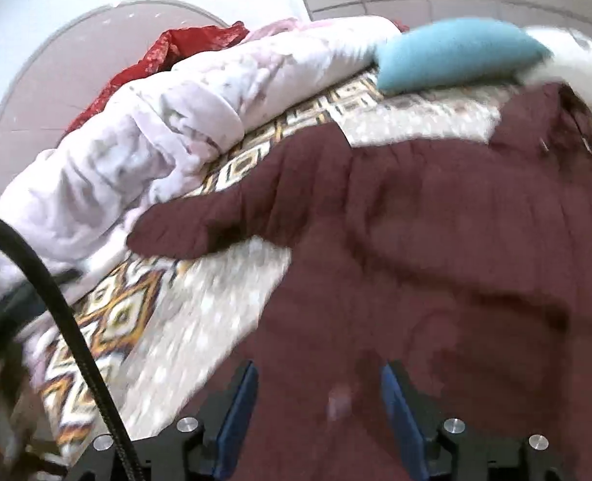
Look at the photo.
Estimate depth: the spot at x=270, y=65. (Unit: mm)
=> 605 millimetres
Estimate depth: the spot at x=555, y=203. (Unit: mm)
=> 224 millimetres
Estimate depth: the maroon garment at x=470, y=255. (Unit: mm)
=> 220 millimetres
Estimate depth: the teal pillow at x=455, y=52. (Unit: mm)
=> 483 millimetres
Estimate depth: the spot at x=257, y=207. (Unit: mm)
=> 315 millimetres
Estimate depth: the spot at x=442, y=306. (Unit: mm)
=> 208 millimetres
